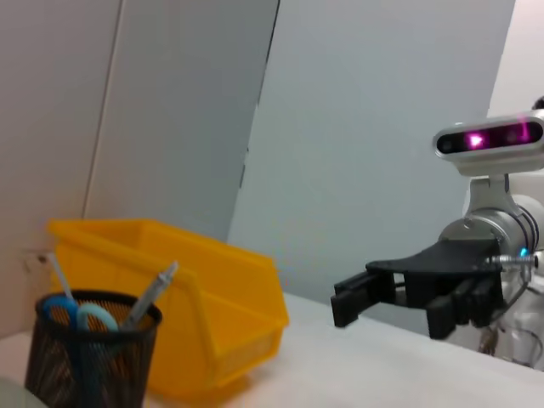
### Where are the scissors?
In the black mesh cup

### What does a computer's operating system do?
It manages the computer's hardware and lets other programs run on it.

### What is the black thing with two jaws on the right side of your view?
It is the gripper of another robot arm.

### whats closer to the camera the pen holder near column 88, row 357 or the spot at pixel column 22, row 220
pen holder near column 88, row 357

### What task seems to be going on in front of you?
It isn't clear, but another robot arm with an open gripper seems to be at work over a white tabletop.

